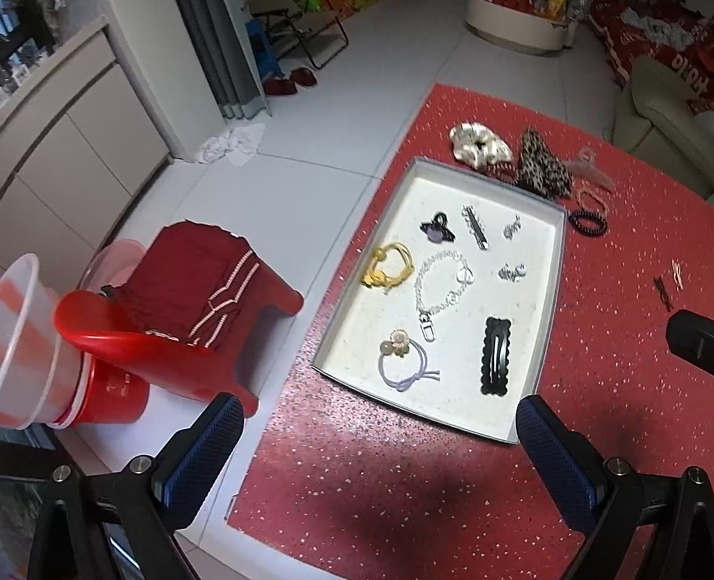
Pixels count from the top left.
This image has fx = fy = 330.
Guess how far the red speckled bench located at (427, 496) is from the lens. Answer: I'd estimate 26.3 centimeters.
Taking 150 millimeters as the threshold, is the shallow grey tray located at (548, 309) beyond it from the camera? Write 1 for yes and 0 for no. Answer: 1
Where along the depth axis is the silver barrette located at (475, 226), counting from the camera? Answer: 36.6 centimeters from the camera.
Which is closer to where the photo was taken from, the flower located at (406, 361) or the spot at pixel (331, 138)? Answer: It's the flower located at (406, 361).
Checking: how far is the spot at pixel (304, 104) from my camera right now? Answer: The depth is 142.2 centimeters.
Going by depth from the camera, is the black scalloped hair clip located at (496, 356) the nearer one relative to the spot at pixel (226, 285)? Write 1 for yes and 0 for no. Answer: 1
